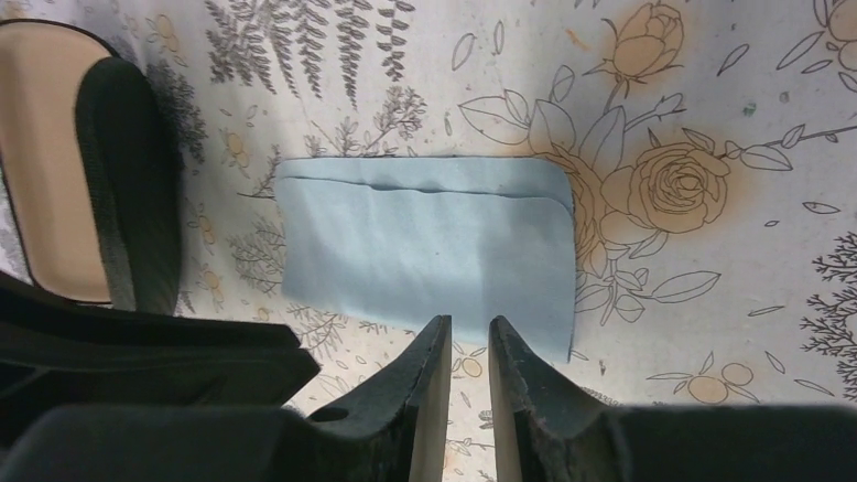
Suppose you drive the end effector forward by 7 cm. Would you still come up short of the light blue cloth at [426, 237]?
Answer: No.
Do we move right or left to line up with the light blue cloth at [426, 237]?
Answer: Left.
